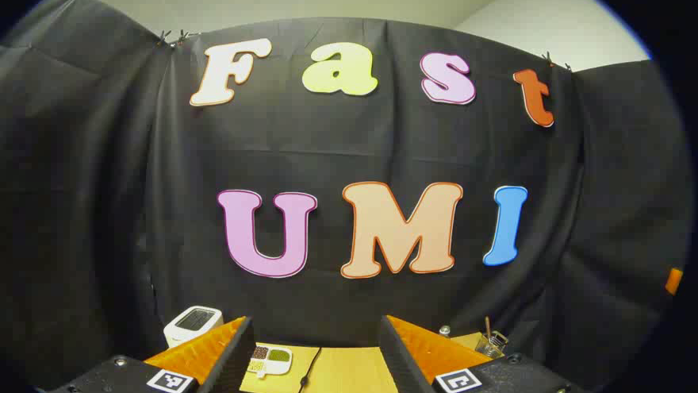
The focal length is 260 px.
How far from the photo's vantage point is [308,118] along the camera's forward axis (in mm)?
763

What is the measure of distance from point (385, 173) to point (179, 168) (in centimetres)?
68.7

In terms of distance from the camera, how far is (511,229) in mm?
817

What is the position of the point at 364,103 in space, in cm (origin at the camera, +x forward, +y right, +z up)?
(78.4, 5.7, 34.6)

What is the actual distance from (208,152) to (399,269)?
2.485ft

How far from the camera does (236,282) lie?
725 millimetres

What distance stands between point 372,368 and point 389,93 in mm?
1016

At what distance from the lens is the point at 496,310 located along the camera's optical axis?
82.2 centimetres

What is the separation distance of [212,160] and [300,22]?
0.72 m

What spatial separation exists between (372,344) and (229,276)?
0.57 metres

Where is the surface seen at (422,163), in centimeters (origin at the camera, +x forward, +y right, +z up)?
(78.7, 23.7, 11.9)

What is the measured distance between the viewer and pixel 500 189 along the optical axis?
31.63 inches

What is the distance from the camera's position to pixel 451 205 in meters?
0.79

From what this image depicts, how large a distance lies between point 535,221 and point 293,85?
3.546 ft

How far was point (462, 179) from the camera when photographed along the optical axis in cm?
79.5

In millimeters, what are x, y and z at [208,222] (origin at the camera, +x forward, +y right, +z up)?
(725, -453, -94)

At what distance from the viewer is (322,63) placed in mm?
774

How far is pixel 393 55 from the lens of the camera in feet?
2.60
